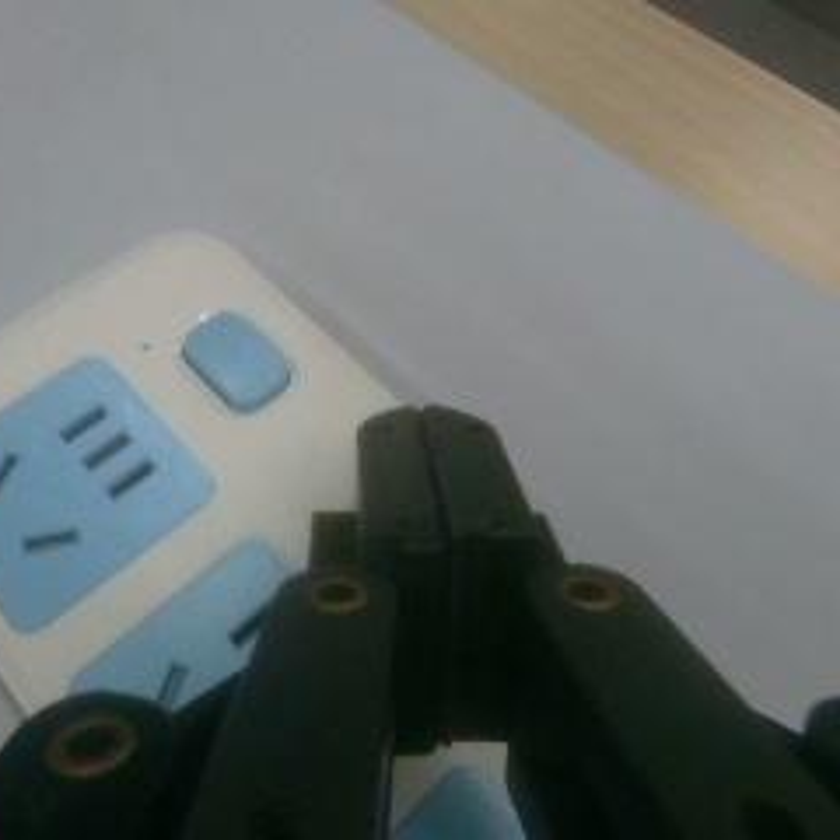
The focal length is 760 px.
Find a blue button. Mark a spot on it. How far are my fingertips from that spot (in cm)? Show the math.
Where the fingertips would meet: at (412, 464), depth: about 11.2 cm
Blue button: at (232, 355), depth: about 12.7 cm
Ahead = object depth - fingertip depth = 12.7 - 11.2 = 1.5 cm
Right of the fingertips: about -2.9 cm
Down from the fingertips: about -1.7 cm
Straight-line distance = sqrt(ahead^2 + right^2 + down^2) = sqrt(1.5^2 + (-2.9)^2 + (-1.7)^2) = 3.7 cm
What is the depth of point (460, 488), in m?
0.086
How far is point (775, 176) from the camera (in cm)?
23.3
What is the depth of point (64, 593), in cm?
10.7
